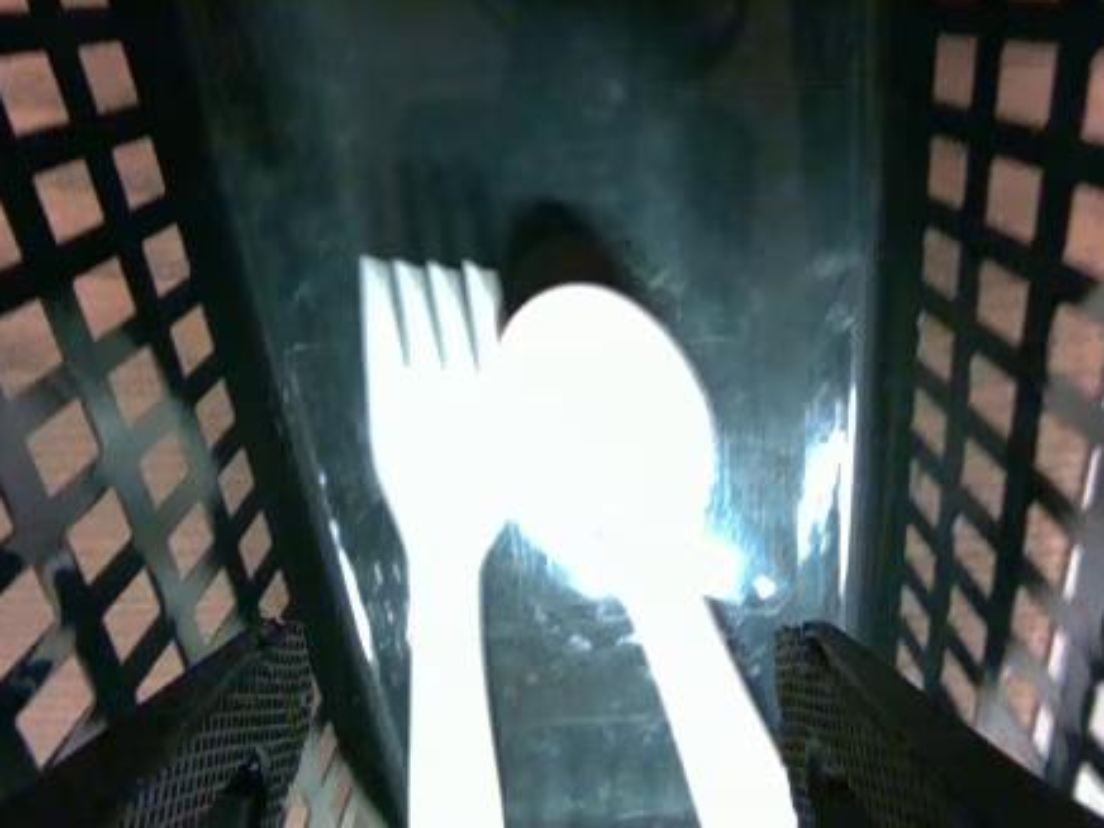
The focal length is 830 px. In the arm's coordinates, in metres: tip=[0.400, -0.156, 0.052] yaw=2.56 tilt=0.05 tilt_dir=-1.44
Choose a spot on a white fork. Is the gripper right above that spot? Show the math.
White fork: pixel (429, 305)
Spot straight below the gripper: (534, 442)
Error right in the image ≈ -0.017 m
Error up in the image ≈ 0.025 m
Image right, in the arm's axes = (cos(yaw), sin(yaw)) = (cos(2.56), sin(2.56)) = (-0.836, 0.549)
Image up, in the arm's axes = (-sin(yaw), cos(yaw)) = (-0.549, -0.836)
Move = error right × image right + error up × image up = -0.017 × (-0.836, 0.549) + 0.025 × (-0.549, -0.836) = (0.000, -0.030) m
Target = tip + move = (0.400, -0.156) + (0.000, -0.030) = (0.400, -0.186) m
Length of the move = √(0.000² + (-0.030)²) = 0.030 m
Lined up (within 0.02 m)? 0.030 ≥ 0.02, so no
